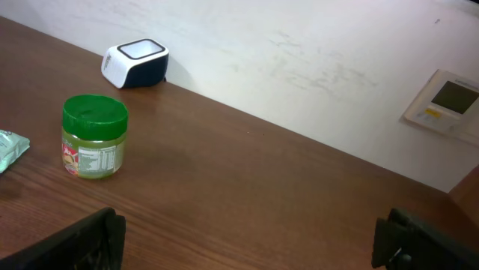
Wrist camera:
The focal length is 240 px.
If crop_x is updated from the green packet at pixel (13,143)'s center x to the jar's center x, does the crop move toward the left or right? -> right
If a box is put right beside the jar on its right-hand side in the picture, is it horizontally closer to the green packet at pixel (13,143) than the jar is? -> no
